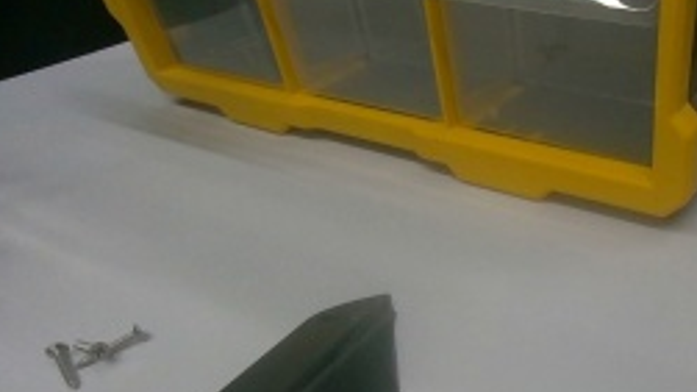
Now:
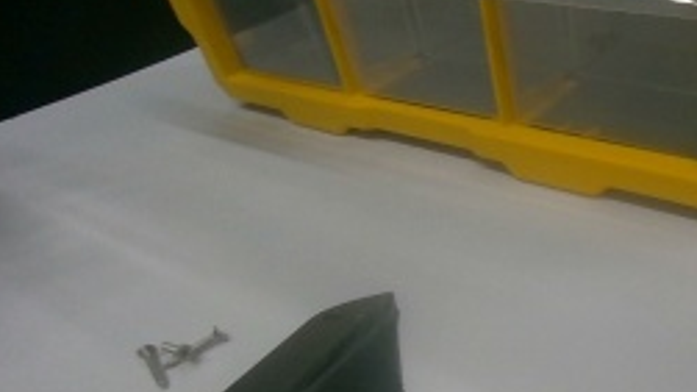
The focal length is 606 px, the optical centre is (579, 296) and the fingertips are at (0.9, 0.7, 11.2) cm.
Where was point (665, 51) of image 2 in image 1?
[612, 62]
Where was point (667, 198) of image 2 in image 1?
[609, 202]
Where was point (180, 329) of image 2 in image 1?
[97, 327]
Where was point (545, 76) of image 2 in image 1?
[491, 80]
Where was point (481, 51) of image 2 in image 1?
[426, 52]
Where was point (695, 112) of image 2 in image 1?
[639, 120]
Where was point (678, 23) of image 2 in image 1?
[618, 29]
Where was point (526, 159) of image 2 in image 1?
[470, 162]
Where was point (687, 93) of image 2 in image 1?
[631, 101]
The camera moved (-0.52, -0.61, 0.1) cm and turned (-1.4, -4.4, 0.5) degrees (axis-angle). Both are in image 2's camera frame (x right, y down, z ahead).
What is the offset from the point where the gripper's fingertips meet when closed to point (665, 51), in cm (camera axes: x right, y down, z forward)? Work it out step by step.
Same point in image 1: (612, 62)
Lens distortion: small, but the shift is too small to rely on once the turn is undone
Depth by eye ~ 25.1 cm
Right of the camera = (x - centre x) * depth / focal length = (665 - 579) * 25.1 / 606 = 3.6 cm
Down from the camera = (y - centre y) * depth / focal length = (51 - 296) * 25.1 / 606 = -10.1 cm
From the fingertips = (right, down, depth) - fingertips = (3.6, -10.1, 25.1) - (0.9, 0.7, 11.2) = (2.7, -10.8, 13.9) cm
If I closed now, would that point be between the fingertips? no
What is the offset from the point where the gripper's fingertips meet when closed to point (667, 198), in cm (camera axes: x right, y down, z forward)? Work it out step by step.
Same point in image 1: (609, 202)
Lens distortion: small
Without the rotation = (609, 202) rotated by (1.4, 4.4, -0.5) degrees = (655, 186)
Parallax in x = 655 - 667 = -12 px
Pixels from centre = 655 - 579 = 76 px
Depth = (focal length * move right - pixels from centre * move ahead) / parallax = (606 * (-0.52) - 76 * 0.1) / (-12) = (-315.12 - 7.6) / (-12) = -322.72 / (-12) = 26.9 cm
Right of the camera = (x - centre x) * depth / focal length = (667 - 579) * 26.9 / 606 = 3.9 cm
Down from the camera = (y - centre y) * depth / focal length = (198 - 296) * 26.9 / 606 = -4.4 cm
From the fingertips = (right, down, depth) - fingertips = (3.9, -4.4, 26.9) - (0.9, 0.7, 11.2) = (3.0, -5.1, 15.7) cm
If I closed now, would that point be between the fingertips? no
